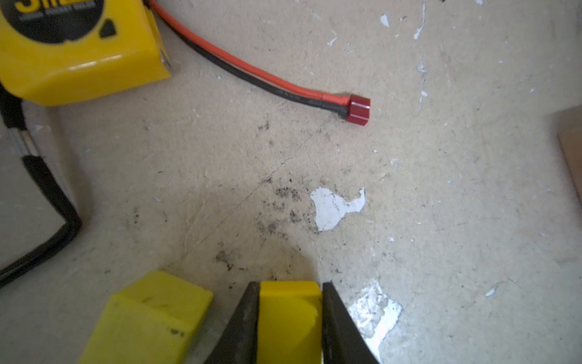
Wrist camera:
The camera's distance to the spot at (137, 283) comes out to 8.1 cm.
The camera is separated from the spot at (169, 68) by 9.6 cm.
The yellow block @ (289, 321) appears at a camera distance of 8.0 cm.
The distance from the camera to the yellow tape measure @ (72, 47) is 7.7 cm.
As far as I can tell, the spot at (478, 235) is 11.7 cm from the camera.
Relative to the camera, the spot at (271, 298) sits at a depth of 8.1 cm.
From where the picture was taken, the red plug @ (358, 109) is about 10.7 cm away.
